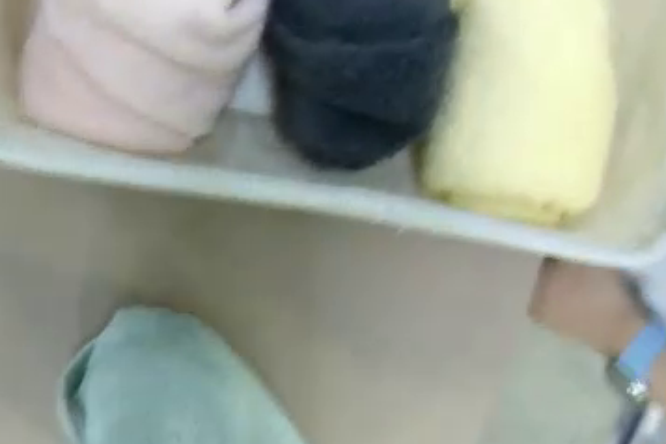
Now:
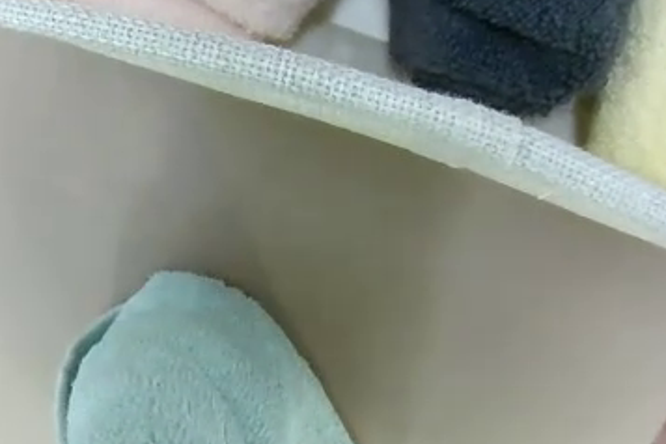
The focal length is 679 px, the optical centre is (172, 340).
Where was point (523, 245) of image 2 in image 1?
[385, 242]
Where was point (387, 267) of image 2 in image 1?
[289, 277]
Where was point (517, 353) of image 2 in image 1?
[394, 319]
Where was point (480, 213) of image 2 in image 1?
[350, 226]
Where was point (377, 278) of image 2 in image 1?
[283, 286]
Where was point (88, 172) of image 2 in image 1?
[55, 243]
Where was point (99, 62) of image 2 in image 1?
hidden
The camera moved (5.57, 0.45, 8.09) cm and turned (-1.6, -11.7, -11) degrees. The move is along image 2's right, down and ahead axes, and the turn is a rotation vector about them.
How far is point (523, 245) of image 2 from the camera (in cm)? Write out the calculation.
Same point in image 1: (385, 242)
Lens distortion: too large to triangulate
Depth ≈ 23.9 cm
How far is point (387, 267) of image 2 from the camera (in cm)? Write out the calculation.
Same point in image 1: (289, 277)
Lens distortion: too large to triangulate
Depth ≈ 25.6 cm
